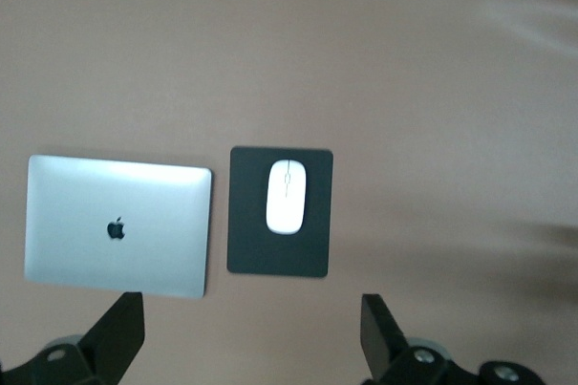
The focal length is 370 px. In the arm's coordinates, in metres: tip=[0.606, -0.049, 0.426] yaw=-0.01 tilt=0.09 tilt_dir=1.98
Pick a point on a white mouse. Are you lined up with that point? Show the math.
White mouse: at (288, 174)
Going straight down, the gripper lands at: (279, 210)
Gap right in the image: about 0.015 m
Gap up in the image: about 0.057 m
Image right, in the arm's axes = (cos(yaw), sin(yaw)) = (cos(-0.01), sin(-0.01)) = (1.000, -0.010)
Image up, in the arm's axes = (-sin(yaw), cos(yaw)) = (0.010, 1.000)
Move = gap right * image right + gap up * image up = 0.015 * (1.000, -0.010) + 0.057 * (0.010, 1.000) = (0.016, 0.057) m
New position = tip + move = (0.606, -0.049) + (0.016, 0.057) = (0.622, 0.008) m
Length of the move = sqrt(0.016^2 + 0.057^2) = 0.059 m
Lined up (within 0.02 m)? 0.059 >= 0.02, so no
